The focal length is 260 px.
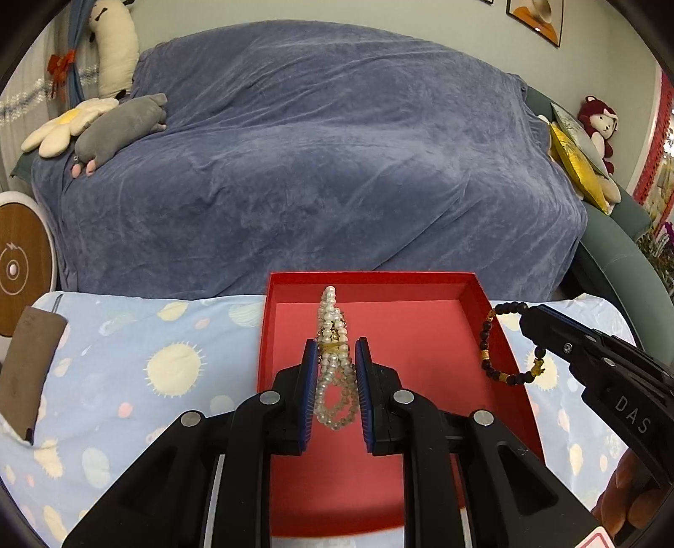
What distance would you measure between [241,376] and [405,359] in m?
0.168

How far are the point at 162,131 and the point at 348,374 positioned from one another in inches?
46.18

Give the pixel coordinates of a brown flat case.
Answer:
(29,371)

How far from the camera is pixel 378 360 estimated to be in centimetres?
25.8

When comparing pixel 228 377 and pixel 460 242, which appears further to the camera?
pixel 460 242

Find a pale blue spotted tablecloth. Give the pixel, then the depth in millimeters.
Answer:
(139, 358), 216 millimeters

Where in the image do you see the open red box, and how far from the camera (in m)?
[426,333], 0.283 m

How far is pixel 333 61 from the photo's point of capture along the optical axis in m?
0.734

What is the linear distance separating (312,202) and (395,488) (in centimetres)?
61.0

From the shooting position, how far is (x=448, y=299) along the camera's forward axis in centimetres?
31.7

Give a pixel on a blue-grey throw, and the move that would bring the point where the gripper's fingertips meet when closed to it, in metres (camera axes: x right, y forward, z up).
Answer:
(320,160), offset (-0.045, 0.477, 0.343)

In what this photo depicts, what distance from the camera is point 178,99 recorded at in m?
0.776

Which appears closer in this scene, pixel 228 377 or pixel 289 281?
pixel 228 377

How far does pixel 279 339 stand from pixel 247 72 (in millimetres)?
1045

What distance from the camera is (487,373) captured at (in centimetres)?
16.5

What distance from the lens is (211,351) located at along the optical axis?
0.241 m

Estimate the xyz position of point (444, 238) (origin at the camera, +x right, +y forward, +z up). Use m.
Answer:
(0.307, 0.711, 0.130)

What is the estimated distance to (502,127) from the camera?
85.7 cm

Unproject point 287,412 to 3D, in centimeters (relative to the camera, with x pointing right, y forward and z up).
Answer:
(-1.7, 7.5, -4.1)

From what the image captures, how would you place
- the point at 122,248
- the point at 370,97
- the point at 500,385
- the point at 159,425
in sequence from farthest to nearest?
the point at 370,97
the point at 122,248
the point at 500,385
the point at 159,425

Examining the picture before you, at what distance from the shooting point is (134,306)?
0.261 meters

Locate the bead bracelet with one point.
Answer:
(485,342)
